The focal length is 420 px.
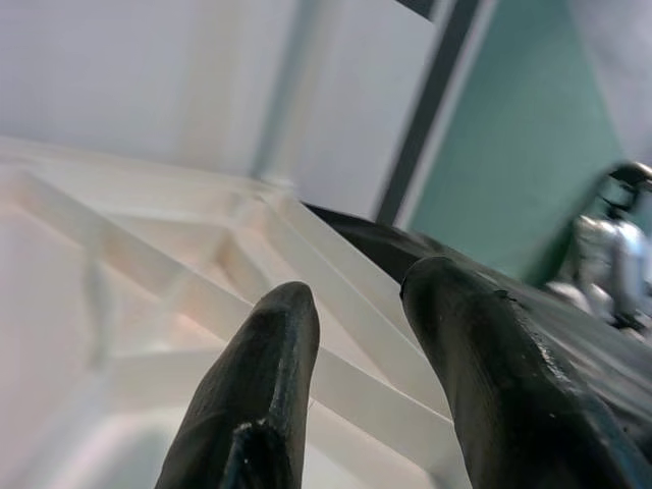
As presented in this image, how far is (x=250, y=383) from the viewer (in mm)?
61

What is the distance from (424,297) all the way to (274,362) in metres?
0.038

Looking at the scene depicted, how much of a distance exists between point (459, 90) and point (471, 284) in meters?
0.794

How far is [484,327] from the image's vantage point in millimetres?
69

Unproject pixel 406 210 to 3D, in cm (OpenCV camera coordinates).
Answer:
(15.6, -6.8, 84.3)

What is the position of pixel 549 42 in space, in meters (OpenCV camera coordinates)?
(0.435, -0.400, 0.815)

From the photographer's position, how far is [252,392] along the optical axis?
6.0cm

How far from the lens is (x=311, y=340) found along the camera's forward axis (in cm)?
7.9

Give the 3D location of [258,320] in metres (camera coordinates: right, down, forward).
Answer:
(-0.013, 0.014, 0.075)

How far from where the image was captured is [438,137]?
0.812 metres

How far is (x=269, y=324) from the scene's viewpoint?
7.3 centimetres

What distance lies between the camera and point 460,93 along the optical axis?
2.579 feet

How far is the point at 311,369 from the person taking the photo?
0.078 m

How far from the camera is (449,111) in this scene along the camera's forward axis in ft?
2.582
